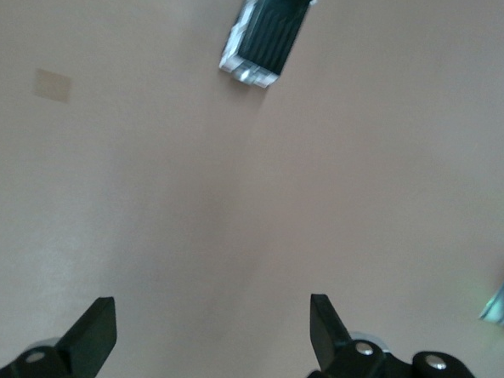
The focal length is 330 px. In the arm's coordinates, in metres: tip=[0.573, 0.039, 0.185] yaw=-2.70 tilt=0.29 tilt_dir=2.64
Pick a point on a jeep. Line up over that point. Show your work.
Jeep: pixel (267, 26)
Going straight down, the gripper lands at: (193, 182)
Error right in the image ≈ 0.066 m
Error up in the image ≈ 0.141 m
Image right, in the arm's axes = (cos(yaw), sin(yaw)) = (cos(-2.70), sin(-2.70)) = (-0.904, -0.427)
Image up, in the arm's axes = (-sin(yaw), cos(yaw)) = (0.427, -0.904)
Move = error right × image right + error up × image up = 0.066 × (-0.904, -0.427) + 0.141 × (0.427, -0.904) = (0.001, -0.156) m
New position = tip + move = (0.573, 0.039) + (0.001, -0.156) = (0.574, -0.117) m
Distance to move = √(0.001² + (-0.156)²) = 0.156 m
Lined up already (within 0.02 m)? 0.156 ≥ 0.02, so no
